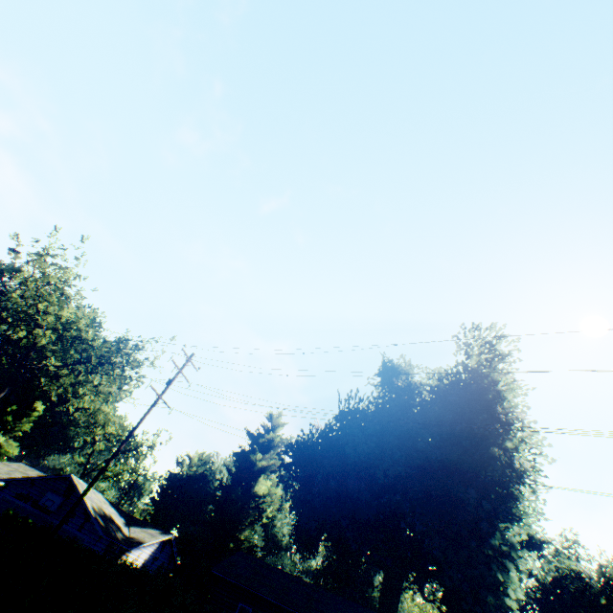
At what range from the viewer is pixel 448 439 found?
86.8ft

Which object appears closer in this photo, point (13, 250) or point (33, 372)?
point (33, 372)

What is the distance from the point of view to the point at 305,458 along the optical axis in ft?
99.5

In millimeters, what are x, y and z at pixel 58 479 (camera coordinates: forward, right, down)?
(24844, -20069, 14013)

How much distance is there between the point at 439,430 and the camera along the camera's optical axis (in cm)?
2534

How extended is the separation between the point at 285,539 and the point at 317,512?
42954 mm

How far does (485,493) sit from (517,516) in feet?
20.9

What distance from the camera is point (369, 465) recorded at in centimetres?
2748

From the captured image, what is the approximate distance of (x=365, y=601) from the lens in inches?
2151

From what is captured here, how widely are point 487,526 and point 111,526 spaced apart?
2776 cm

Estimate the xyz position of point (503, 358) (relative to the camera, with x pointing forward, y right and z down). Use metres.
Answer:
(28.97, 18.60, 4.93)

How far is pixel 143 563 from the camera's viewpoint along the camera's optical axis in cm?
2741

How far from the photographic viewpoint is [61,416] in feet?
208

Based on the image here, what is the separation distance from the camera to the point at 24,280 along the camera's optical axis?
37062mm

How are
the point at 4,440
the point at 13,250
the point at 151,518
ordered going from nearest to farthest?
the point at 13,250
the point at 4,440
the point at 151,518

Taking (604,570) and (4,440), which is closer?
(604,570)

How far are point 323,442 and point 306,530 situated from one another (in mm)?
13136

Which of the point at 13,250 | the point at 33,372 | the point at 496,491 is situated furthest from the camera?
the point at 13,250

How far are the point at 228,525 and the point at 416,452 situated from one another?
26.1 meters

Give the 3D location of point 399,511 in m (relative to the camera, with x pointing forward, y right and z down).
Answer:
(27.14, 8.27, 18.19)

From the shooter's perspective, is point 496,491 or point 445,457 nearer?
point 445,457

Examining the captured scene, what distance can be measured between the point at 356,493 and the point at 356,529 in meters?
5.45

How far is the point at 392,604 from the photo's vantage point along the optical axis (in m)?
27.6
